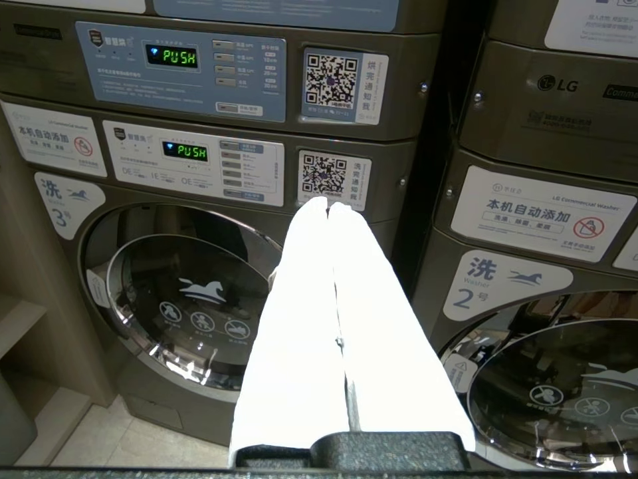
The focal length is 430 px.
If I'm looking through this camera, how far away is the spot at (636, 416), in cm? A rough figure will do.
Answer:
80cm
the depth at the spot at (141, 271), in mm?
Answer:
841mm
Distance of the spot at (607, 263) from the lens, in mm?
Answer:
602mm
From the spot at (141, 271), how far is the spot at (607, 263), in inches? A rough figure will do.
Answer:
30in
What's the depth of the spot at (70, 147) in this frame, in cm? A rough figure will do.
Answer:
67cm
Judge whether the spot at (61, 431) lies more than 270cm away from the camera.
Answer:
no
